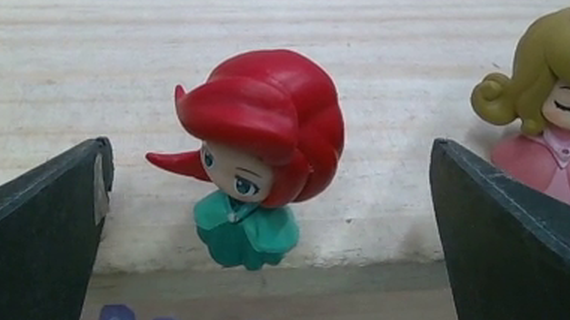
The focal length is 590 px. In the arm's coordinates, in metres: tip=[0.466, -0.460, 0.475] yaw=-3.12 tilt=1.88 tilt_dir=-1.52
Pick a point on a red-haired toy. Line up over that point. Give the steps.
Red-haired toy: pixel (265, 117)
Where the gripper would land: (269, 154)
Error right in the image: about -0.002 m
Error up in the image: about -0.026 m, after correcting for the viewing angle (in raw pixels, the point is above the landing spot)
Image right, in the arm's axes = (cos(yaw), sin(yaw)) = (cos(-3.12), sin(-3.12)) = (-1.000, -0.022)
Image up, in the arm's axes = (-sin(yaw), cos(yaw)) = (0.022, -1.000)
Move = error right * image right + error up * image up = -0.002 * (-1.000, -0.022) + (-0.026) * (0.022, -1.000) = (0.001, 0.026) m
New position = tip + move = (0.466, -0.460) + (0.001, 0.026) = (0.467, -0.434) m
Distance to move = sqrt(0.001^2 + 0.026^2) = 0.026 m
Already lined up (within 0.02 m)? 0.026 >= 0.02, so no
